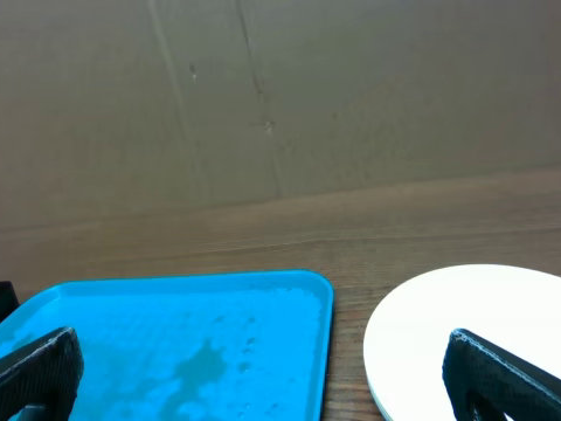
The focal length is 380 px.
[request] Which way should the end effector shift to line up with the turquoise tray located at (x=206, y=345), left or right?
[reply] left
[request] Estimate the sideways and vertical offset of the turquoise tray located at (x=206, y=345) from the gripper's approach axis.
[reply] 54 mm to the left, 202 mm down
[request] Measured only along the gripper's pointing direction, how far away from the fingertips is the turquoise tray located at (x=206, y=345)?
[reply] 207 mm
